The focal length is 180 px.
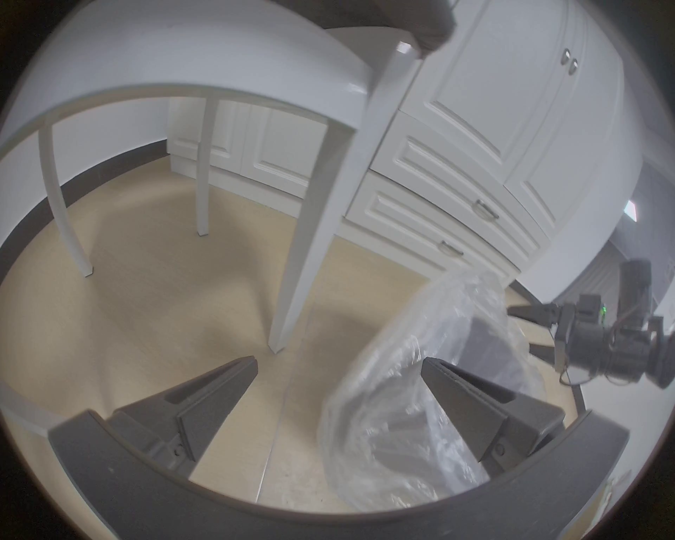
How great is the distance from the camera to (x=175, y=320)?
0.27 m

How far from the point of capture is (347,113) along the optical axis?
0.08 meters

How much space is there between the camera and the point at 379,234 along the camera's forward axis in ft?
2.07

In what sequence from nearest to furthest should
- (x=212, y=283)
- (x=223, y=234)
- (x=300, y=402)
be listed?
(x=300, y=402) → (x=212, y=283) → (x=223, y=234)

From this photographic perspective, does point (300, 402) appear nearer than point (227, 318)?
Yes

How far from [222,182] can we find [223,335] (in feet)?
1.92

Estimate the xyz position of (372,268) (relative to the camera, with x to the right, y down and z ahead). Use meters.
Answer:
(0.122, -0.010, 0.618)

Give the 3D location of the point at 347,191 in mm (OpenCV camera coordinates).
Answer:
(7, -58, 125)

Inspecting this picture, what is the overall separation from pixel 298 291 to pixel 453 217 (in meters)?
0.58

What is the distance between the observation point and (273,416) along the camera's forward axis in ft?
0.77

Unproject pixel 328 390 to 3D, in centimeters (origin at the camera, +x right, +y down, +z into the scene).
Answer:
(-1.7, 22.1, 30.0)

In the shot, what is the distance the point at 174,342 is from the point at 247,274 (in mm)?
215

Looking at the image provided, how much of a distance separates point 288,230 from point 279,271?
0.629 feet

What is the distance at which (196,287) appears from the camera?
0.33 metres

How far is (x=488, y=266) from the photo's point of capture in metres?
0.61

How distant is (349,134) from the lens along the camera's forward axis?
9.6 centimetres

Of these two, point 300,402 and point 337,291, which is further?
point 337,291

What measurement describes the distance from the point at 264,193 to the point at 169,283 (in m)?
0.44

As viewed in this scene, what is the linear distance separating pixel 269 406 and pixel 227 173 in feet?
2.35

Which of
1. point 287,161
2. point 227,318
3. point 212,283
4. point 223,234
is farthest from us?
point 287,161

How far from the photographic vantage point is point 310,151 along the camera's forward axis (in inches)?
18.87

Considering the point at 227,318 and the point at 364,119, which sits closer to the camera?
the point at 364,119

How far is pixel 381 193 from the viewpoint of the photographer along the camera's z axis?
53.1cm
